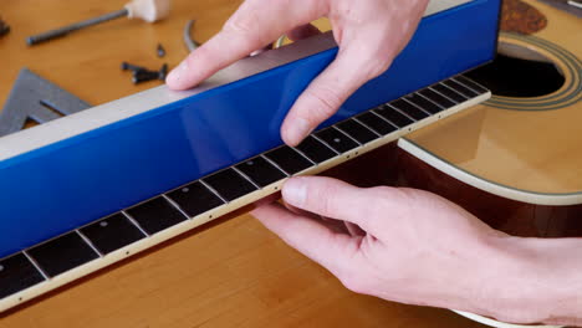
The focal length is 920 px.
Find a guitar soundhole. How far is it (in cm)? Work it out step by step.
Position in the image: (519, 77)
Endpoints: (468, 73), (563, 80)
Size in pixels = √((563 − 468)² + (80 − 73)²) = 95 px
Physical size ≈ 8.0 cm
Distance from the camera = focal length × physical size ÷ size in pixels = 920 × 8.0 ÷ 95 = 77.5 cm
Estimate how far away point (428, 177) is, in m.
0.621
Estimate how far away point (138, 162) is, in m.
0.516
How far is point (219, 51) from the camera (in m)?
0.530
